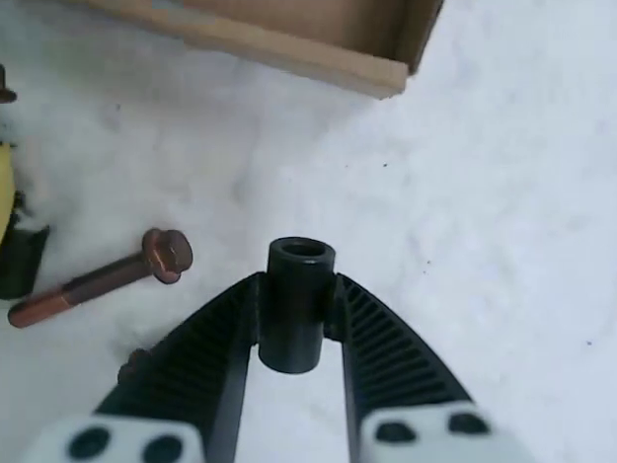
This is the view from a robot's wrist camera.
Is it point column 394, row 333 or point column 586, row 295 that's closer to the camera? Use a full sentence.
Between point column 394, row 333 and point column 586, row 295, the lens is nearest to point column 394, row 333.
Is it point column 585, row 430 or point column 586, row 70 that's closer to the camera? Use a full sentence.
Between point column 585, row 430 and point column 586, row 70, the lens is nearest to point column 586, row 70.
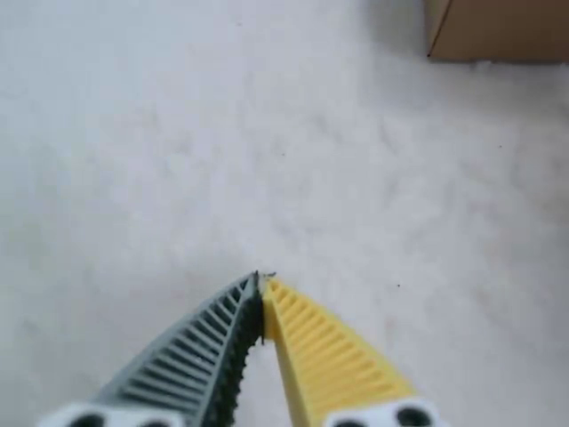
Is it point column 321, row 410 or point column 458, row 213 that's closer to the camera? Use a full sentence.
Between point column 321, row 410 and point column 458, row 213, the lens is nearest to point column 321, row 410.
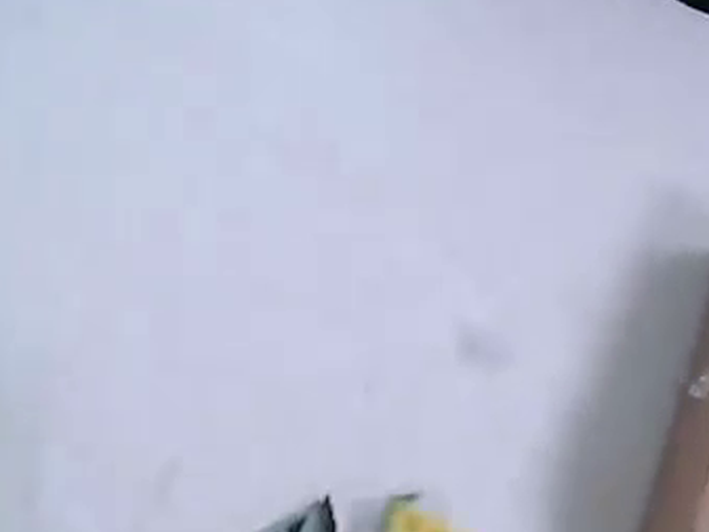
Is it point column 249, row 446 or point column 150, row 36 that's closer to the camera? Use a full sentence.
Between point column 249, row 446 and point column 150, row 36, the lens is nearest to point column 249, row 446.
